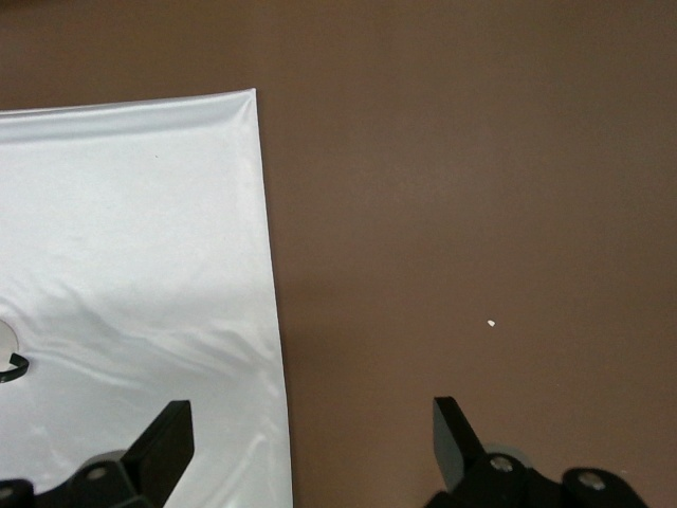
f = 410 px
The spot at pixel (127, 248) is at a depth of 0.584 meters.
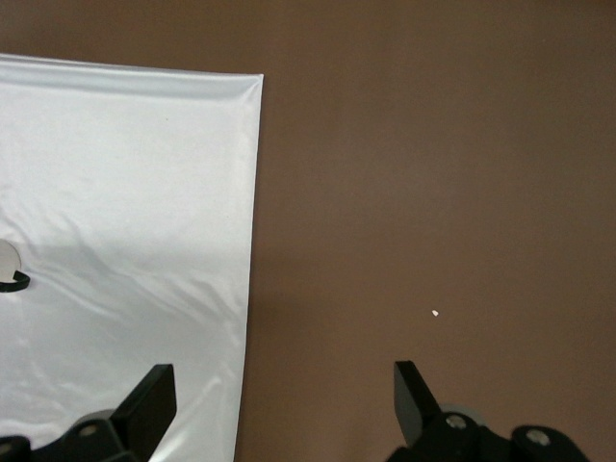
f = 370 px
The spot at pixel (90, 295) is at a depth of 0.610 meters.
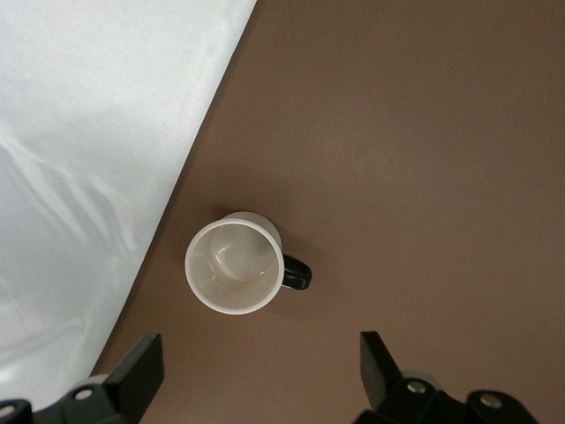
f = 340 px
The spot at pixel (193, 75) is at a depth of 0.384 meters.
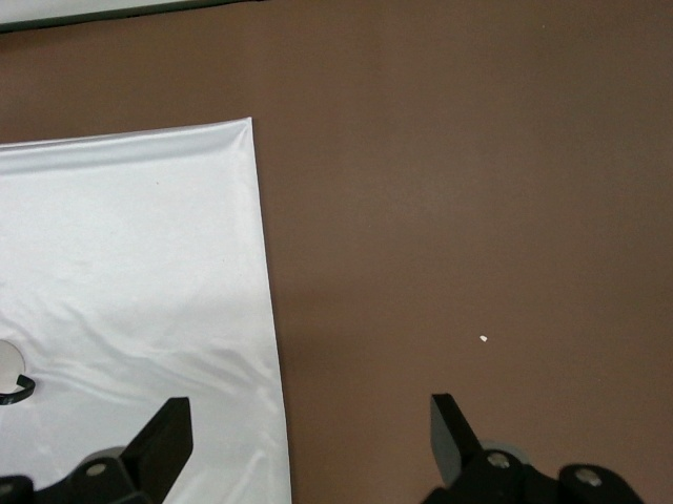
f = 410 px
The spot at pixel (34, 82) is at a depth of 0.598 meters.
